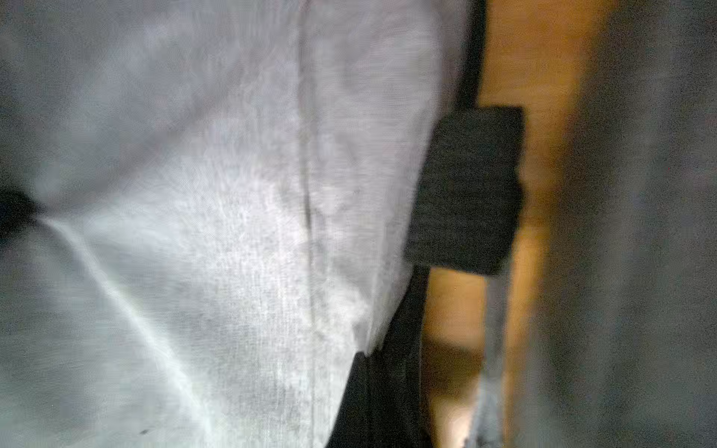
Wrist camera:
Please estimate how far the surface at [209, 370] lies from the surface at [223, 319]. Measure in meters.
Roughly 0.024 meters.
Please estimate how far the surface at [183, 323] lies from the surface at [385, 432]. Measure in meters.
Roughly 0.103 meters.
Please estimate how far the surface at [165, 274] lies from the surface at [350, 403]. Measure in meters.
Roughly 0.101 meters.
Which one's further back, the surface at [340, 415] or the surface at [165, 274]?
That's the surface at [165, 274].
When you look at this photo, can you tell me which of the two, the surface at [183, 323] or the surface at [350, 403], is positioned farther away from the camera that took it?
The surface at [183, 323] is more distant.
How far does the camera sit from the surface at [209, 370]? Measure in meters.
Roughly 0.114 meters.
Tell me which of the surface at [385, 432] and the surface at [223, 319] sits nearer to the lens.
It looks like the surface at [385, 432] is nearer.
